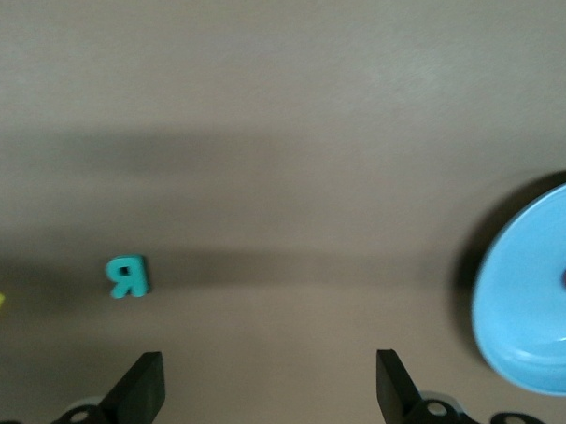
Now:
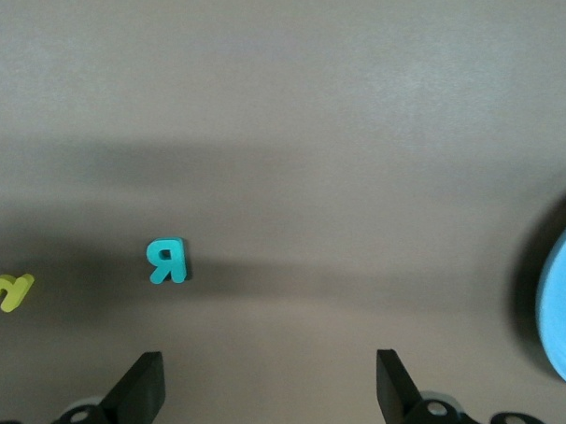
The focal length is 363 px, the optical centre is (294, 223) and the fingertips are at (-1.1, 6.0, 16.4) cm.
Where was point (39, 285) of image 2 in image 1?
[10, 302]
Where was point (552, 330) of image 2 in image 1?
[486, 322]
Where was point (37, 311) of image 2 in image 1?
[10, 326]
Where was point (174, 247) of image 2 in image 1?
[133, 264]
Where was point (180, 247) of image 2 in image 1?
[139, 263]
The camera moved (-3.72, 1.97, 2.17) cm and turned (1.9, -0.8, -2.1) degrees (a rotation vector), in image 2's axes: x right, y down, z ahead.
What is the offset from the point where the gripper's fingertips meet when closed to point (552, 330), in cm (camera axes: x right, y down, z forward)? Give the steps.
Same point in image 1: (486, 322)
Lens distortion: small
With the camera's turn undone = (486, 322) rotated by (-1.9, 0.8, 2.1) degrees = (490, 343)
Shift in x = 490 − 552 = -62 px
Pixels from centre = 490 − 294 = 196 px
Depth = (focal length × move right − pixels from centre × move ahead) / shift = (363 × (-3.72) − 196 × 2.17) / (-62) = (-1350.36 − 425.32) / (-62) = -1775.68 / (-62) = 28.6 cm
Right of the camera ≈ 20.6 cm
Down from the camera ≈ 8.5 cm
From the fingertips = (right, down, depth) − fingertips = (20.6, 8.5, 28.6) − (-1.1, 6.0, 16.4) = (21.7, 2.5, 12.2) cm
Would the fingertips close on that exact spot? no
